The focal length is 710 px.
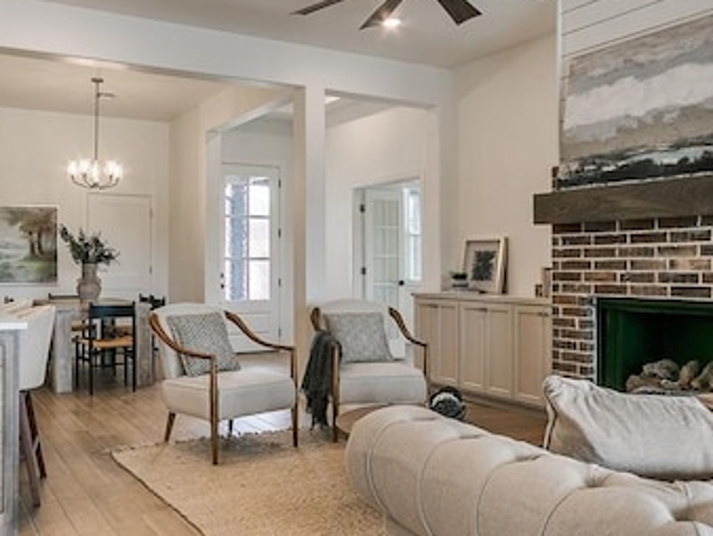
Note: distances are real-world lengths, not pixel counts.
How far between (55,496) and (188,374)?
1.14 meters

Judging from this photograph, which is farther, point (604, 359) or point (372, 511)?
point (604, 359)

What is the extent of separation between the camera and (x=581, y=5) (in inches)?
185

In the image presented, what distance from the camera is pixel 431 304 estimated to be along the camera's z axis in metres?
6.47

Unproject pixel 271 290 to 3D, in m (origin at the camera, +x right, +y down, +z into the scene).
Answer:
(-1.13, 0.28, 9.19)

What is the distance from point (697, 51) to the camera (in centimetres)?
402

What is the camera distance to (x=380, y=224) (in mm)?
8812

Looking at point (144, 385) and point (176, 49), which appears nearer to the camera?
point (176, 49)

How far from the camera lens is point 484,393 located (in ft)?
19.7

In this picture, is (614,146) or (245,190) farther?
(245,190)

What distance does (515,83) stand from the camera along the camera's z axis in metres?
6.09

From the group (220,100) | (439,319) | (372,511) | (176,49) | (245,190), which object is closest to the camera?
(372,511)

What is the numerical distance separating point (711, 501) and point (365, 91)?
5381mm

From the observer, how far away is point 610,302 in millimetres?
4657

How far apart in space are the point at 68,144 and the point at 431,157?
4525 millimetres

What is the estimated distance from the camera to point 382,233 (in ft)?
28.9

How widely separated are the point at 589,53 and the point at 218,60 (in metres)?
2.69

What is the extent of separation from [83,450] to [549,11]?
439 centimetres

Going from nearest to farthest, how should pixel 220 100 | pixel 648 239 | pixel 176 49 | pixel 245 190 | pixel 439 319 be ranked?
pixel 648 239, pixel 176 49, pixel 439 319, pixel 220 100, pixel 245 190

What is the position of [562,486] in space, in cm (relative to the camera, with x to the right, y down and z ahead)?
(38, 41, 138)

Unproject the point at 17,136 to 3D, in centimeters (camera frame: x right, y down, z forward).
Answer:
(-401, -156, 803)

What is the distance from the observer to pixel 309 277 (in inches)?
227

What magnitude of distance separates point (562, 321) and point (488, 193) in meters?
1.80
